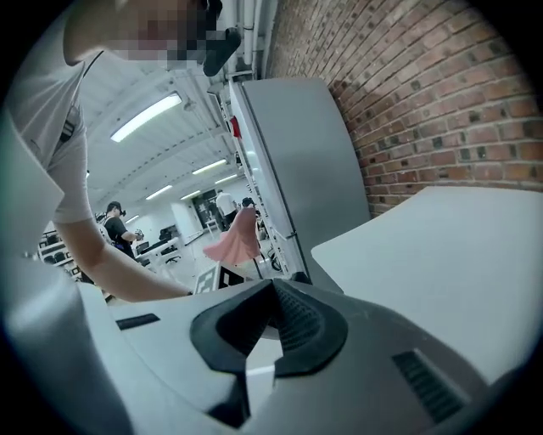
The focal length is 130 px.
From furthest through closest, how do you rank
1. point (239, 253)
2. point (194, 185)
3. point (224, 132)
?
point (194, 185) → point (224, 132) → point (239, 253)

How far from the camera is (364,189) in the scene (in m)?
0.637

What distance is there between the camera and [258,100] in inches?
18.99

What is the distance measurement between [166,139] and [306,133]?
321.0 centimetres

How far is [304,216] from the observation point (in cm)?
60.0

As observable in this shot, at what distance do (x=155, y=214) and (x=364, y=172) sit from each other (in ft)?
18.414

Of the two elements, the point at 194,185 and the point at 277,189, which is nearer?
the point at 277,189

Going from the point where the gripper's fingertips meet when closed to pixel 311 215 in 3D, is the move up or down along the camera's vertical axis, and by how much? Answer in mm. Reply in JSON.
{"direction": "up", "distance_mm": 65}

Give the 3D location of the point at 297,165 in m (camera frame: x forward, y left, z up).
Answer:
(0.559, -0.112, 0.242)

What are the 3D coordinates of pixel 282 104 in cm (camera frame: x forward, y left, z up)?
(50.2, -4.4, 55.5)

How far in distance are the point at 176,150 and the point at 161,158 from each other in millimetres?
474

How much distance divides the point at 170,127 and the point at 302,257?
10.407 feet

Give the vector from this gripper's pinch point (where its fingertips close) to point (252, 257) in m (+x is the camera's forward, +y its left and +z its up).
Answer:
(1.331, 0.232, -0.412)

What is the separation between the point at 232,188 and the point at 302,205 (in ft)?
13.230

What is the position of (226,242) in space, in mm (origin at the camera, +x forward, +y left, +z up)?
(1342, 514, -271)

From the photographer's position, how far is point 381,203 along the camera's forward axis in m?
0.611

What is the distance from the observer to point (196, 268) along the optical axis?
2458mm

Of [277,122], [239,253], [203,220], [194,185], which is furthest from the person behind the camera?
[203,220]

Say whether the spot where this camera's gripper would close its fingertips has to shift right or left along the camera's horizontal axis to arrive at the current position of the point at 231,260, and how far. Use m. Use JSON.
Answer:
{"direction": "left", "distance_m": 0.482}

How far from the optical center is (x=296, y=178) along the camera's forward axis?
56.7 cm

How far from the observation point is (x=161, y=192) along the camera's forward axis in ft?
11.646

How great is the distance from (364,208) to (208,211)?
451.8cm

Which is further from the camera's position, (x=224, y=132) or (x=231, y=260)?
(x=224, y=132)

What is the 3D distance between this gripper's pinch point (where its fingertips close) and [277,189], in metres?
0.486

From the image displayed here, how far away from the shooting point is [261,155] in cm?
52.1

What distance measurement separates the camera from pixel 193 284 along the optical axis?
1.824 metres

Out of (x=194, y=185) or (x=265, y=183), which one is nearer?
(x=265, y=183)
